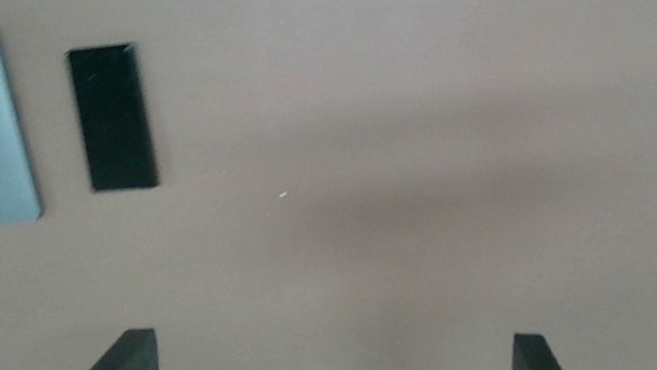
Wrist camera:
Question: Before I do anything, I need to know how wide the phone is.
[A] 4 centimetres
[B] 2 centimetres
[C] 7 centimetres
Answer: [C] 7 centimetres

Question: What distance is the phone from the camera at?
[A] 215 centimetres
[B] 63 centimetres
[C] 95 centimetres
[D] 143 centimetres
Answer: [B] 63 centimetres

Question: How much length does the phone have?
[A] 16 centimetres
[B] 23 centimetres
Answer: [A] 16 centimetres

